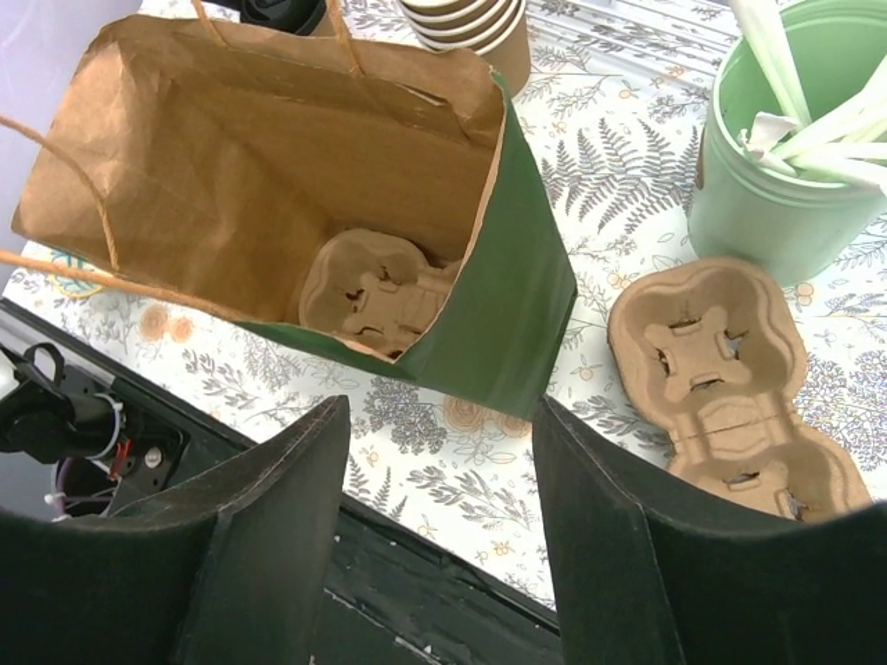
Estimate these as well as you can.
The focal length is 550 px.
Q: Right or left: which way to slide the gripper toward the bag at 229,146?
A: Should be left.
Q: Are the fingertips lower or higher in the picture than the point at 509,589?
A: In the picture, the fingertips appear higher than the point at 509,589.
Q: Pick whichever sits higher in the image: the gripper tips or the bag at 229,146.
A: In the image, the bag at 229,146 appears higher than the gripper tips.
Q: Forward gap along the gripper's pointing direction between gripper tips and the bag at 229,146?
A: Close to 0.229 metres.
